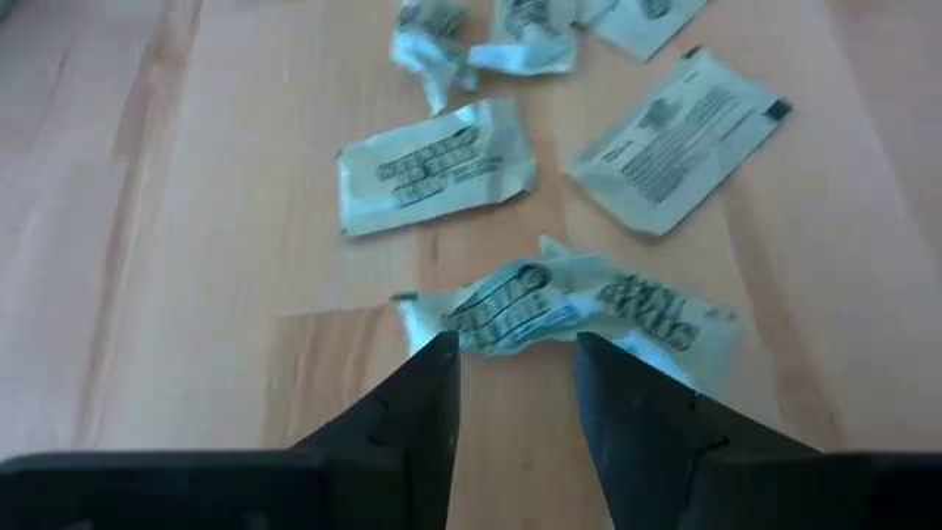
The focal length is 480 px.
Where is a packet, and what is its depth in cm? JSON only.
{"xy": [649, 170], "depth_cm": 13.5}
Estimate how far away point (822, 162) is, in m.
0.132
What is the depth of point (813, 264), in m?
0.122
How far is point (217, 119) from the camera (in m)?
0.166
